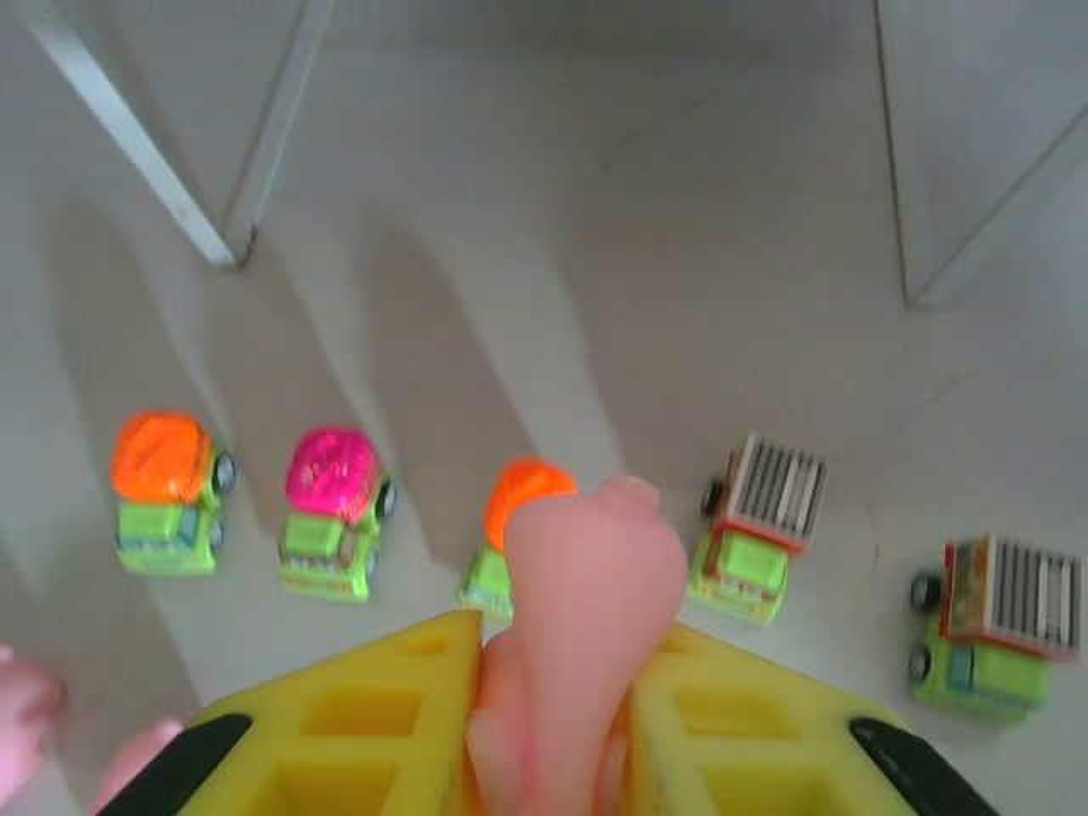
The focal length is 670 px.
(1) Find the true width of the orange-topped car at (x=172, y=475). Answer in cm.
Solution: ~3.3 centimetres.
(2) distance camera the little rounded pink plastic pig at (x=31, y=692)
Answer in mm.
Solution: ~202 millimetres.
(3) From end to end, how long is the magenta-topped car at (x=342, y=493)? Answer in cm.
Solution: ~5.6 centimetres.
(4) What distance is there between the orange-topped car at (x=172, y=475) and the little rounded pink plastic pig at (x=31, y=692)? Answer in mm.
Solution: ~77 millimetres.
